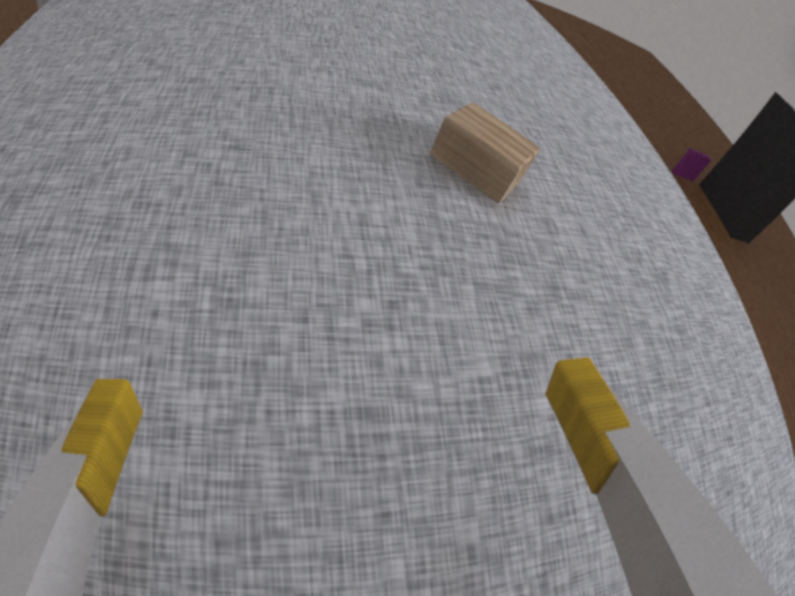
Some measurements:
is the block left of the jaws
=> no
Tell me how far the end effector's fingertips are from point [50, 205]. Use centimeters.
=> 17.8 centimetres
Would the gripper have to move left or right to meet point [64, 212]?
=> left
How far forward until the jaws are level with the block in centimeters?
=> 15.3 centimetres
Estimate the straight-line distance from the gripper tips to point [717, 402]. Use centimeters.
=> 24.6 centimetres
